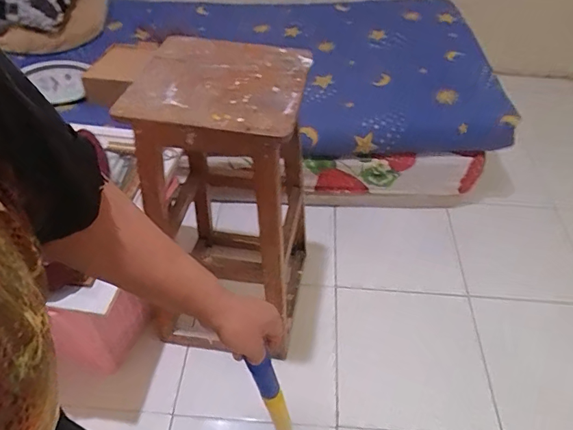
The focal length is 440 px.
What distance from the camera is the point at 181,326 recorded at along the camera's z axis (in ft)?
3.669

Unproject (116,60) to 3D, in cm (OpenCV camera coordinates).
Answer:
(-56.4, -51.3, 145.1)

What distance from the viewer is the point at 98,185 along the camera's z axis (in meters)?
0.368

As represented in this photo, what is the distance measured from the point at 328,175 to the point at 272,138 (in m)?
0.664

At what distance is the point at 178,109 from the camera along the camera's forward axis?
0.692 m

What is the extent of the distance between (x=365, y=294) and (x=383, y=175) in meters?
0.364

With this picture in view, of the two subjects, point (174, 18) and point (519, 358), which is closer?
point (519, 358)

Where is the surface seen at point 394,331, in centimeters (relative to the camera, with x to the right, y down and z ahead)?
(31.5, 34.0, 127.0)

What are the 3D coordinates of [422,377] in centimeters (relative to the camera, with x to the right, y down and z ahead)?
(38.7, 46.5, 124.7)

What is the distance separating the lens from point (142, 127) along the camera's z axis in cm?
72.8

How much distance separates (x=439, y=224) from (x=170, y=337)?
917 mm

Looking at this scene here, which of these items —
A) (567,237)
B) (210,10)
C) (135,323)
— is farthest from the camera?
(210,10)

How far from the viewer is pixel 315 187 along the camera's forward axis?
4.498 ft

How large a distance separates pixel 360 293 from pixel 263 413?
432mm

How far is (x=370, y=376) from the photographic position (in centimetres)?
129.3

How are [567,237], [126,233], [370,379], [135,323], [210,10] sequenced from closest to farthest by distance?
[126,233], [135,323], [370,379], [567,237], [210,10]

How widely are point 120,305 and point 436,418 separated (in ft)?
3.056

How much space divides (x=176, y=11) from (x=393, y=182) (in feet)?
3.058

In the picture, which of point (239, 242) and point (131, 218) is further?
point (239, 242)

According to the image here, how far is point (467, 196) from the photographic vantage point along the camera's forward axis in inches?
55.81

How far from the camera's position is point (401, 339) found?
4.161 ft

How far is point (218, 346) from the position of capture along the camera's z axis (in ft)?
3.716

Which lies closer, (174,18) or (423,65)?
(423,65)
